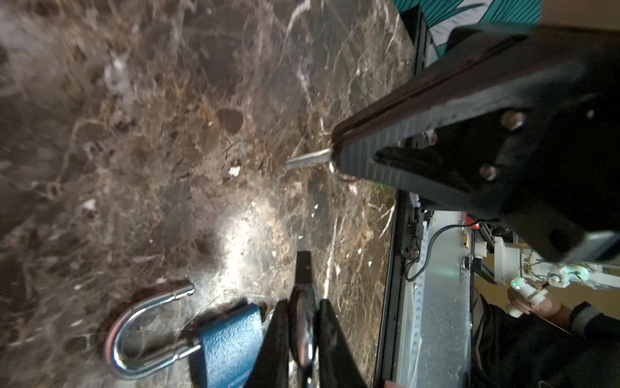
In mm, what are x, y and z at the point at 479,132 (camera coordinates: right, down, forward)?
(74, -22, 92)

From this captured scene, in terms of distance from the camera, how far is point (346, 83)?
22.8cm

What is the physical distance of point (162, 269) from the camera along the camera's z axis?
110mm

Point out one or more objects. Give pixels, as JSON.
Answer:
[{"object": "key", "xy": [308, 162]}]

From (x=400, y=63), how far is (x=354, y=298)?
313 mm

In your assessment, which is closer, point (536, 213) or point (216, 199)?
point (536, 213)

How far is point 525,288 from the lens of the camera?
31.94 inches

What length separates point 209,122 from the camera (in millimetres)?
128

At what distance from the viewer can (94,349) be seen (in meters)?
0.092

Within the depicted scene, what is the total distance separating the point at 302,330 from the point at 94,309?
91 mm

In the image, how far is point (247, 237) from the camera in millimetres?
143

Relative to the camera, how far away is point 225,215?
13.3 cm

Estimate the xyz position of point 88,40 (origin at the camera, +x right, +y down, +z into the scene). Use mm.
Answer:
(-93, -59, 94)

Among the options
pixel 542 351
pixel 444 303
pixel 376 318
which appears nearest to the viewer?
pixel 376 318

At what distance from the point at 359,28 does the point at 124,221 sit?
279 millimetres

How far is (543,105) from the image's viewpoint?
0.072 metres

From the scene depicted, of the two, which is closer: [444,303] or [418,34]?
[418,34]

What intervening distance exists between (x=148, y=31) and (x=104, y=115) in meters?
0.047
